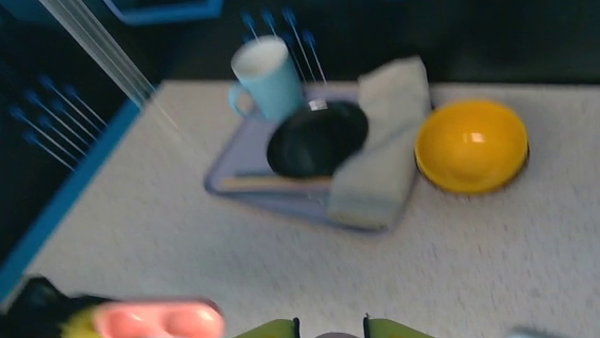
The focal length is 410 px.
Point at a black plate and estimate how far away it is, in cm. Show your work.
Pixel: (311, 144)
Opposite edges: (278, 175), (355, 104)
Size in pixels = sqrt((355 - 278)^2 + (175 - 104)^2) = 105 px
Real size ≈ 14.8 cm
Depth = focal length * real size / size in pixels = 410 * 14.8 / 105 = 57.8 cm
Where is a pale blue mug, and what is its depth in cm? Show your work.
Pixel: (263, 67)
Opposite edges: (266, 36), (266, 119)
Size in pixels = 119 - 36 = 83 px
Real size ≈ 12.2 cm
Depth = focal length * real size / size in pixels = 410 * 12.2 / 83 = 60.3 cm
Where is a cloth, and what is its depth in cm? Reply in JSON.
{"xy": [370, 189], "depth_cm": 48.3}
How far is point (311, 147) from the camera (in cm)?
58.1
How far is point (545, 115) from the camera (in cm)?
51.1
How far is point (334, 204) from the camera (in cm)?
47.6
